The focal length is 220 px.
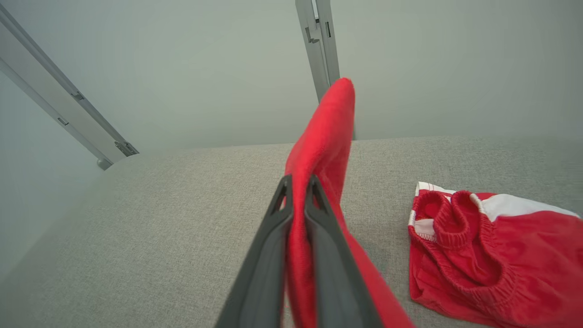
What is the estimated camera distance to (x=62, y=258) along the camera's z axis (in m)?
0.363

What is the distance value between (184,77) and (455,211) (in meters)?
0.706

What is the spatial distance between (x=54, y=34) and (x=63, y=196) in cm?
51.0

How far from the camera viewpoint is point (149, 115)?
799mm

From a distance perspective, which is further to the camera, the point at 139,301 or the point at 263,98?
the point at 263,98

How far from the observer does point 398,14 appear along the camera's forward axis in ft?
1.424

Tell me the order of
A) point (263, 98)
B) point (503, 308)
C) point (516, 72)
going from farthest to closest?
1. point (263, 98)
2. point (516, 72)
3. point (503, 308)

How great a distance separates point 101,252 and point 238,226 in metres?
0.242

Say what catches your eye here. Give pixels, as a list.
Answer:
- red cloth (319, 145)

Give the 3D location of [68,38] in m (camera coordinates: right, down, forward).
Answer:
(-0.655, -0.365, 0.617)

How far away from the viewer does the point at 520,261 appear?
0.176 meters

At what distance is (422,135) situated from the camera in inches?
24.41

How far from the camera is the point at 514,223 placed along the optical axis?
206mm

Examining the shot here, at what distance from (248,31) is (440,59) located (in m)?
0.430

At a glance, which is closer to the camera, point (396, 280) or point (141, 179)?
point (396, 280)

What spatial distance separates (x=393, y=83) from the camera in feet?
1.754

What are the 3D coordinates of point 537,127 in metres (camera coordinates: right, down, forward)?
(0.590, -0.085, 0.514)

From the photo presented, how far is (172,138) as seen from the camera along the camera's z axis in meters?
0.867
